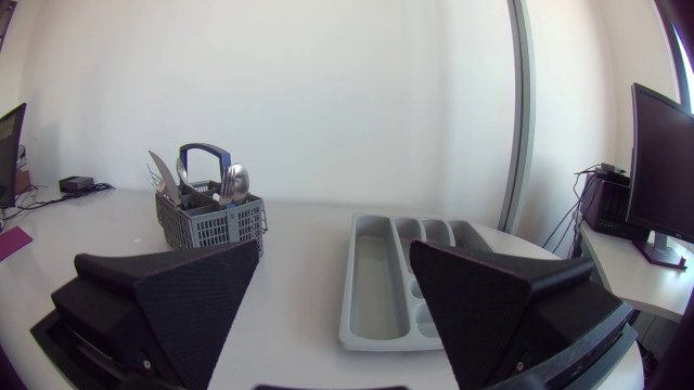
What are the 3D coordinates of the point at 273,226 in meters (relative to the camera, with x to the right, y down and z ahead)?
(-0.160, 0.112, 0.602)

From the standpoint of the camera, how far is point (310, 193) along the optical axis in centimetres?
81.7

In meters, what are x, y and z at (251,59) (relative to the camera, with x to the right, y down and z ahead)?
(-0.284, -0.408, 0.706)

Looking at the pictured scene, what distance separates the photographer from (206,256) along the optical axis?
0.212 ft

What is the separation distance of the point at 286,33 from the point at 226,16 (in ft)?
0.811

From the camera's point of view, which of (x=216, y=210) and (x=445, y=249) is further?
(x=216, y=210)

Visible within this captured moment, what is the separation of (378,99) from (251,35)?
0.484 m

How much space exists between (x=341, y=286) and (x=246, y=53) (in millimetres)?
746

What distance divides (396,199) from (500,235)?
374mm

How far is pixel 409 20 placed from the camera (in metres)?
0.686

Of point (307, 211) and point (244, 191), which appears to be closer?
point (244, 191)

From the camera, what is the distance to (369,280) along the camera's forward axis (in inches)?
15.85

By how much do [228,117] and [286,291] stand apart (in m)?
0.622

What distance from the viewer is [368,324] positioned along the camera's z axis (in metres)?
0.293

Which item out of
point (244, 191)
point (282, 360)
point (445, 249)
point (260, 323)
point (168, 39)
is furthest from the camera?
point (168, 39)

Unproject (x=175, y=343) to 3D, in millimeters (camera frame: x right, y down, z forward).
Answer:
(-43, 43, 44)

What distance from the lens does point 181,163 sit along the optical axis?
44.2 centimetres

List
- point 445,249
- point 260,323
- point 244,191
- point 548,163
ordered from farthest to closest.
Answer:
point 548,163
point 244,191
point 260,323
point 445,249

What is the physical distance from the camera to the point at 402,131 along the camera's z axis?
2.551 feet

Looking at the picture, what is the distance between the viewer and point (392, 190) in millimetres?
823

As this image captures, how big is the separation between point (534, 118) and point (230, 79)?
0.949 meters

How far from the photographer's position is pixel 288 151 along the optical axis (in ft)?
2.568
